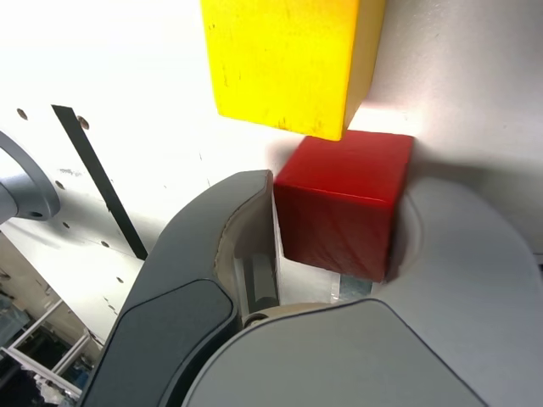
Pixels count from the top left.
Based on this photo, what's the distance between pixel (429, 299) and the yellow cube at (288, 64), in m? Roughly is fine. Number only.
0.06

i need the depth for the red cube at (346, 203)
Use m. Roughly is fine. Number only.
0.10

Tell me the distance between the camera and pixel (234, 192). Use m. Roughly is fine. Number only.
0.10

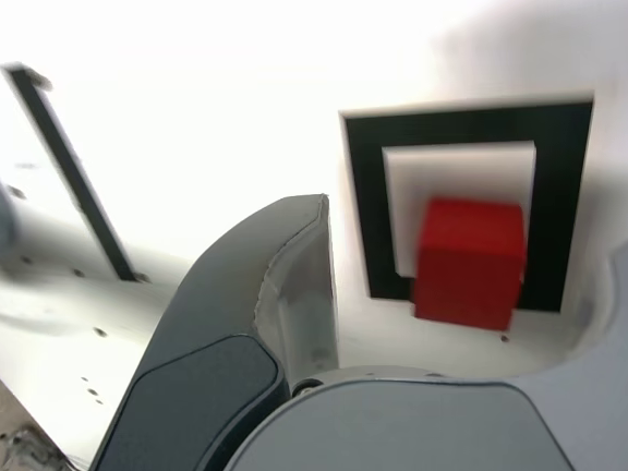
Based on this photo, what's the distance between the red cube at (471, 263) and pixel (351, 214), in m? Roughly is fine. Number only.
0.07

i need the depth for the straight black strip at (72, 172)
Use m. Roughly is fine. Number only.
0.27

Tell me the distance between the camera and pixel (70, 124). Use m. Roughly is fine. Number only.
0.25

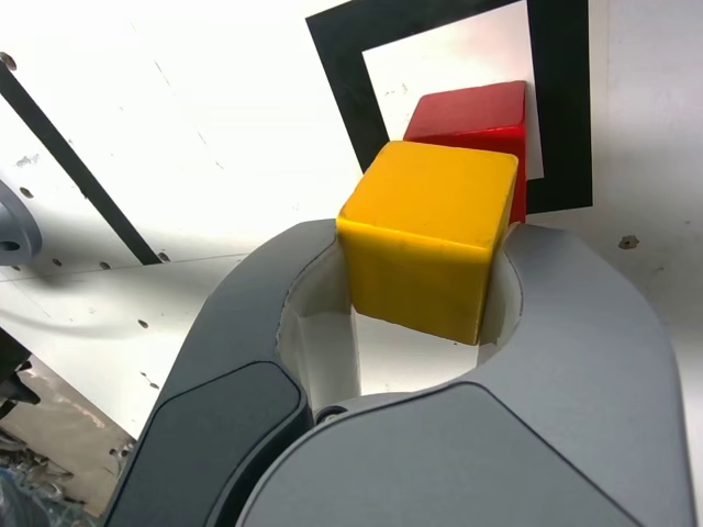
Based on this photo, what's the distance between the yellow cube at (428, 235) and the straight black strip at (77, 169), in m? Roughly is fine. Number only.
0.25

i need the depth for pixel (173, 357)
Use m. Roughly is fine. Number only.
0.40

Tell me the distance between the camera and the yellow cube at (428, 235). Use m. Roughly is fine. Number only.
0.10

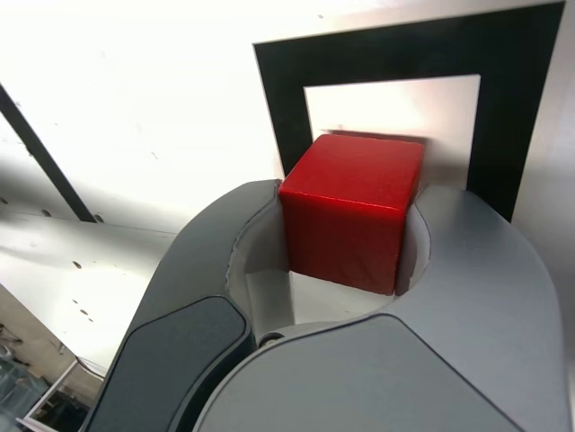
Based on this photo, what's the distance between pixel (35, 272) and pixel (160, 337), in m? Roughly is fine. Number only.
0.42

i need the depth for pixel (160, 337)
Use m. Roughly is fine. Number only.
0.07

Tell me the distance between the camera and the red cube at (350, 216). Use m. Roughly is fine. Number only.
0.10

